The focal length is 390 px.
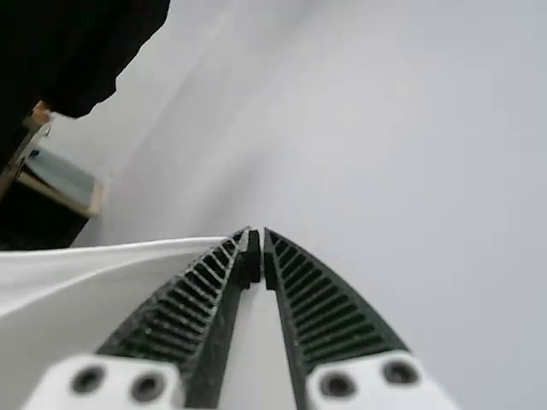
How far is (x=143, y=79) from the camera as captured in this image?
117.7cm

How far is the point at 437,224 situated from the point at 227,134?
538 mm

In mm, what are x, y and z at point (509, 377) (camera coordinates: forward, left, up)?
(303, -189, -139)

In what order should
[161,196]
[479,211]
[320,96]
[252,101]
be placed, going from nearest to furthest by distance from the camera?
[479,211]
[320,96]
[252,101]
[161,196]

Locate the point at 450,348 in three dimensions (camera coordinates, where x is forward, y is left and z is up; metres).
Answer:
(0.345, -0.161, -0.132)

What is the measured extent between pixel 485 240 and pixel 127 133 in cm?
110.4

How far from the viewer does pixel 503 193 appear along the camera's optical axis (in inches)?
14.89

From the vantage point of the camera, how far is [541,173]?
1.172 ft

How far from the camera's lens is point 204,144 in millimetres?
909

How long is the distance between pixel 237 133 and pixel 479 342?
0.606m

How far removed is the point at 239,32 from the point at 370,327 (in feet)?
3.420

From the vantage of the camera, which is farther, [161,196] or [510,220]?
[161,196]

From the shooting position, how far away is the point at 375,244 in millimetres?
455

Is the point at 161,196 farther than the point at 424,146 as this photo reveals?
Yes

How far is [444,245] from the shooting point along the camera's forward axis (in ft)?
1.305

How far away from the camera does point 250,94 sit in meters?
0.847

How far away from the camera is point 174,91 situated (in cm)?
119.2
